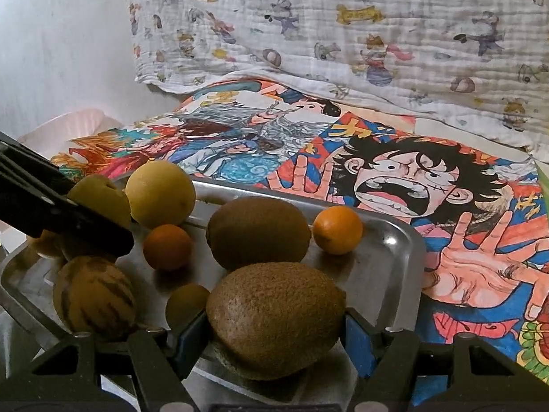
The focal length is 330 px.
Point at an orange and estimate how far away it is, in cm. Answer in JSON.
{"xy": [338, 224], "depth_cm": 21.5}
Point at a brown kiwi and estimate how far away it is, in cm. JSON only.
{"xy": [249, 230], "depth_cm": 19.1}
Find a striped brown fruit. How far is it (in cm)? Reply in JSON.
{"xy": [94, 298], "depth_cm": 15.4}
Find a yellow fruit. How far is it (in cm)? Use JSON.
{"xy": [158, 190], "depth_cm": 23.6}
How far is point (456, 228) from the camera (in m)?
0.246
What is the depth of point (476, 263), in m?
0.202
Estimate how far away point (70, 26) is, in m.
0.786
